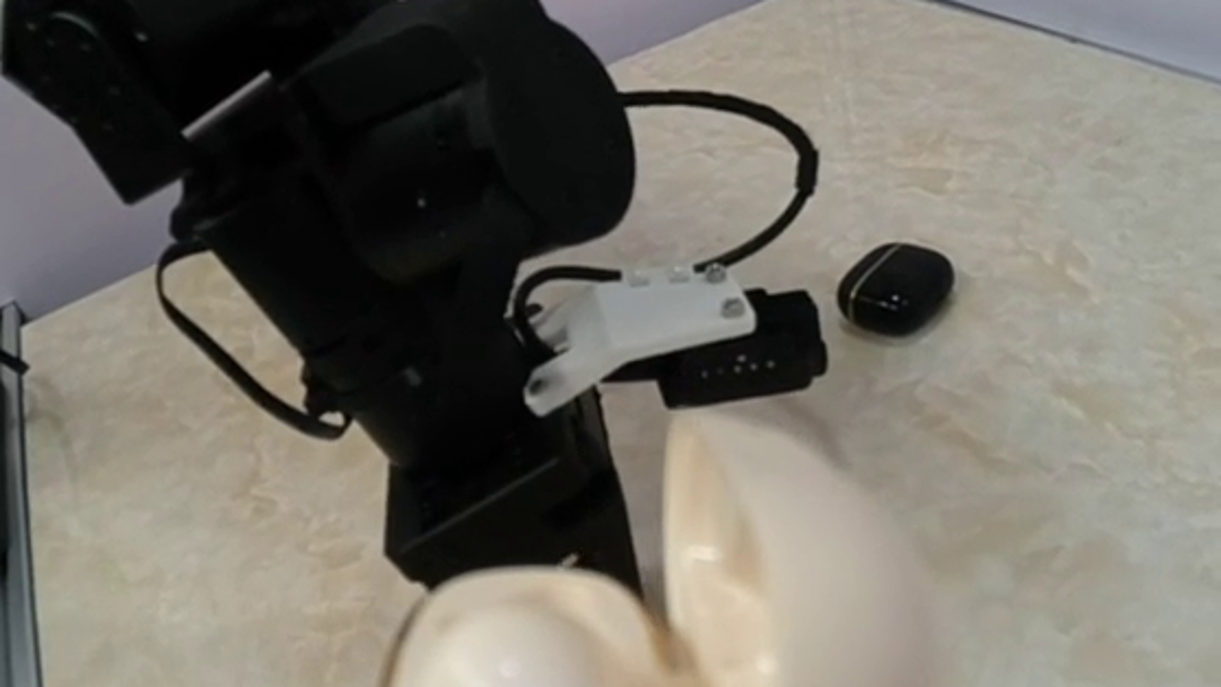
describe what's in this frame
A black robot arm with a white bracket holding a small camera-like module reaches over a beige marbled tabletop, with a glossy dark rounded object to the right and a blurry cream-white object with a raised lid-like part up close.

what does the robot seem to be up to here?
probably handling small earbud-style cases

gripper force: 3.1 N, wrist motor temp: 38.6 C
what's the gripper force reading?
3.1 N

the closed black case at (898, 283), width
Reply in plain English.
The closed black case at (898, 283) is approximately 4.8 cm in width.

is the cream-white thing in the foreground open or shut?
looks open

